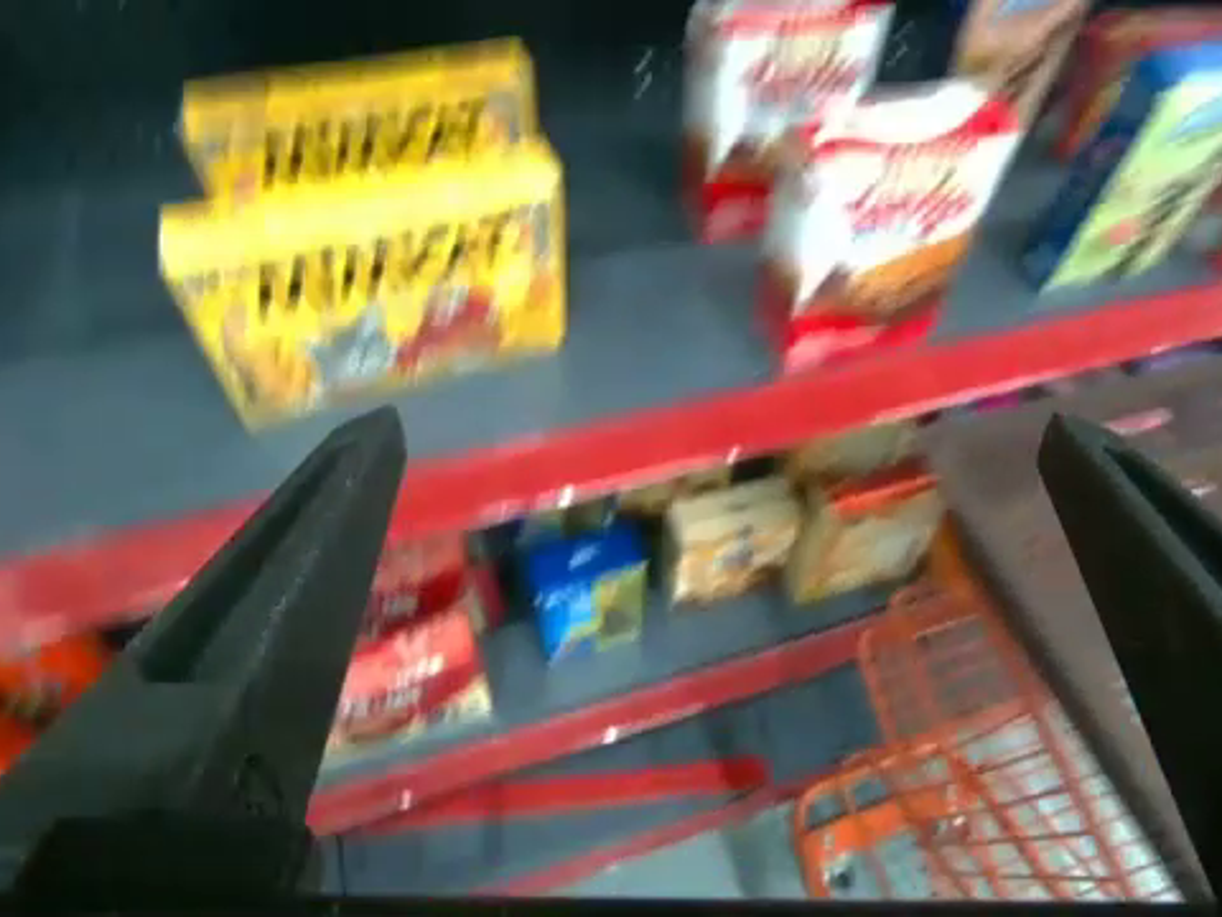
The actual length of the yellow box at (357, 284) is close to 0.17 m.
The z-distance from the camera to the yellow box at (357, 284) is 0.39 m.
